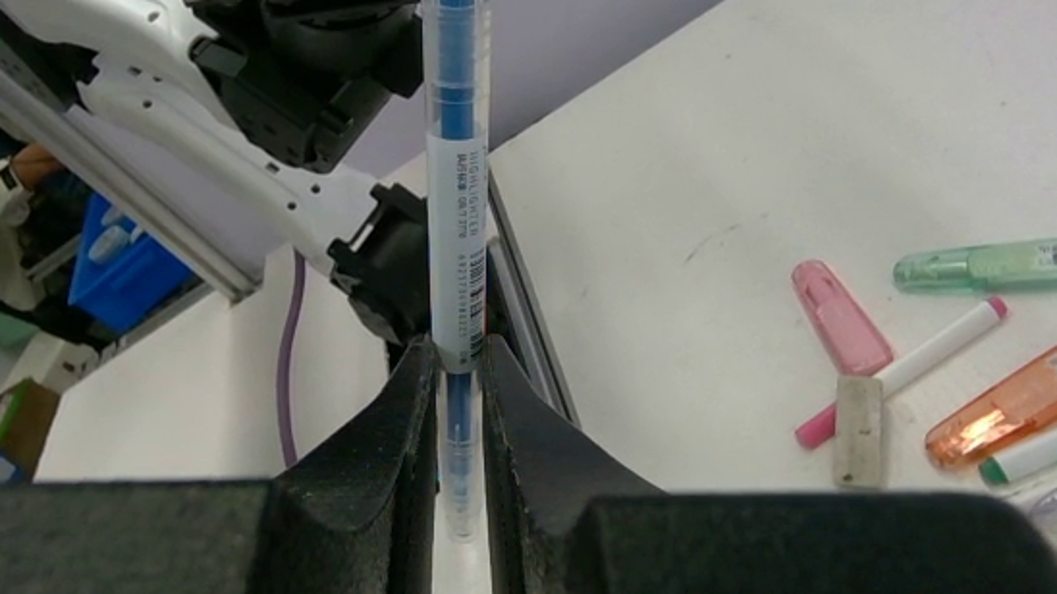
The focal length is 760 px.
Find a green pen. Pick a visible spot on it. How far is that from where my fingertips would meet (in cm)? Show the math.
Where the fingertips would meet: pixel (461, 336), depth ~ 14.9 cm
Green pen: pixel (982, 267), depth ~ 39.1 cm
Ahead = object depth - fingertip depth = 39.1 - 14.9 = 24.2 cm
Right of the fingertips ~ 26.9 cm
Down from the fingertips ~ -0.7 cm
Distance = sqrt(ahead**2 + right**2 + down**2) = sqrt(24.2**2 + 26.9**2 + (-0.7)**2) = 36.2 cm
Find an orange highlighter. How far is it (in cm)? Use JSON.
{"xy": [1005, 427], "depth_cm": 33.9}
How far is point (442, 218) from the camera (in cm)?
12.4
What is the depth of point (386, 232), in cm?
48.0
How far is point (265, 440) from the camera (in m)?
0.653
